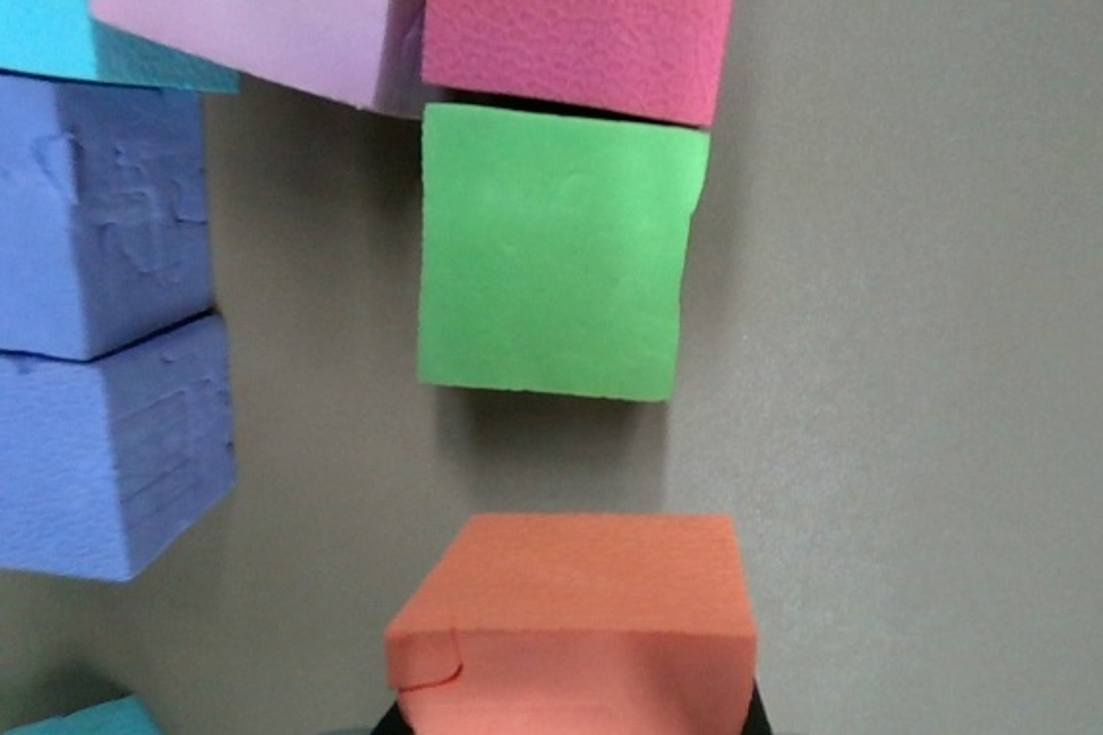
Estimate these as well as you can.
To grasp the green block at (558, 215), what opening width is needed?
0.055 m
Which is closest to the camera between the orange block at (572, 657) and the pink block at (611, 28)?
The orange block
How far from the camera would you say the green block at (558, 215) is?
0.160 m
